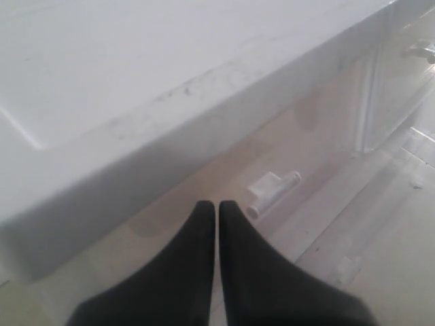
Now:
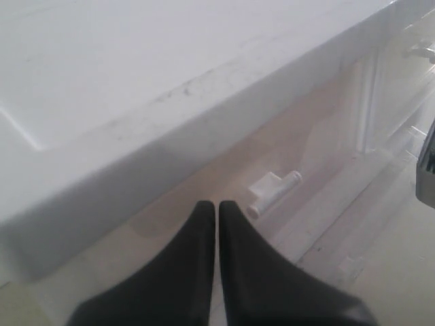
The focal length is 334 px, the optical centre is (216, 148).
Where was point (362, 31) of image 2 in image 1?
[361, 31]
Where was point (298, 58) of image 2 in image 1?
[298, 57]
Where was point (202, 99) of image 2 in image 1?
[202, 98]
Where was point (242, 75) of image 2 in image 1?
[243, 75]
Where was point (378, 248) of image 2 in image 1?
[376, 248]
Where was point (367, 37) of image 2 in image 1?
[366, 37]
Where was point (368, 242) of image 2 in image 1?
[366, 242]
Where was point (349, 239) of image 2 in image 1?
[347, 239]
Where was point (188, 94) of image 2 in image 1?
[189, 93]
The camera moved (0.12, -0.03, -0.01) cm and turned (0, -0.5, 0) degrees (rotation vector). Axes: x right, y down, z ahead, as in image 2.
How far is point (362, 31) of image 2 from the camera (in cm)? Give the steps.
Same point in image 1: (361, 31)
Lens distortion: small
Without the rotation = (361, 31) rotated by (0, 0.5, 0) degrees = (364, 31)
Parallax in x = 364 − 362 = 2 px, too small to triangulate
Depth by eye ≈ 17.3 cm
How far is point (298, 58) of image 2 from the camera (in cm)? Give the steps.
Same point in image 1: (298, 57)
Lens distortion: small
Without the rotation = (298, 57) rotated by (0, 0.5, 0) degrees = (301, 57)
Parallax in x = 301 − 298 = 3 px, too small to triangulate
Depth by eye ≈ 14.2 cm
